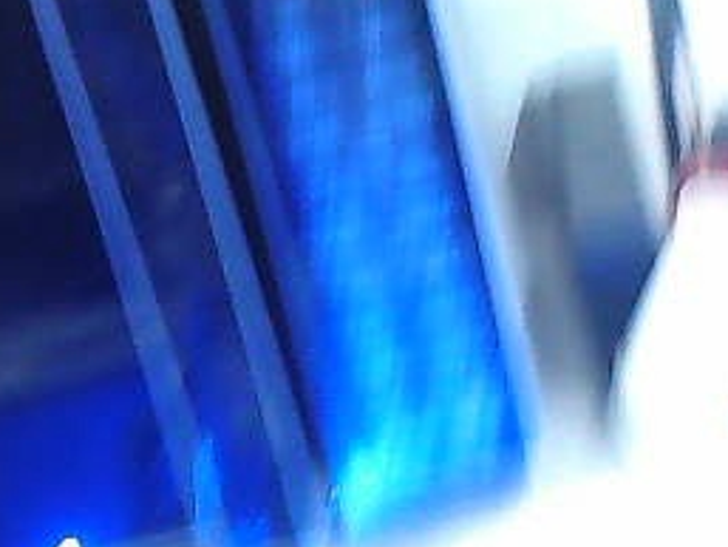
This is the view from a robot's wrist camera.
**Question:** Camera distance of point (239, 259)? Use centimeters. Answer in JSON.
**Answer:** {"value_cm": 47.7}

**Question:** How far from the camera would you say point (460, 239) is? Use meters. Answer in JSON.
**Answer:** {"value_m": 0.482}

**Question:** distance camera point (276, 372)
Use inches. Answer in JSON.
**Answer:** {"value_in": 19.5}

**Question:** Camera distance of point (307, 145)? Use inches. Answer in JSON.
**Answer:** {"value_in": 18.5}

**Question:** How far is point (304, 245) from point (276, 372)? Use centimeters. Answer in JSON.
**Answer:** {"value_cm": 5.0}

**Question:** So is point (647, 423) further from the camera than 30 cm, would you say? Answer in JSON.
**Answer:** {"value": true}

